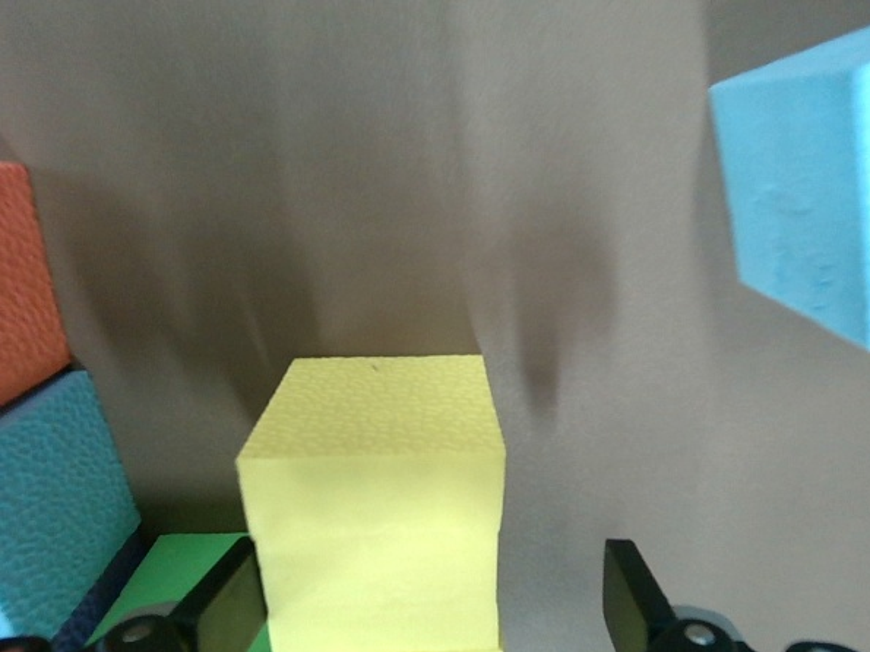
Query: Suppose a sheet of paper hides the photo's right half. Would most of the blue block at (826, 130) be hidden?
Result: yes
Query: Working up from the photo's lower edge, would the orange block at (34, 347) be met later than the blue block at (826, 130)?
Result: no
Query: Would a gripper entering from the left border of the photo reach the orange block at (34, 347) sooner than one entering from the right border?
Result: yes
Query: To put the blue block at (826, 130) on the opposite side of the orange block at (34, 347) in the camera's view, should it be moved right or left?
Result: left
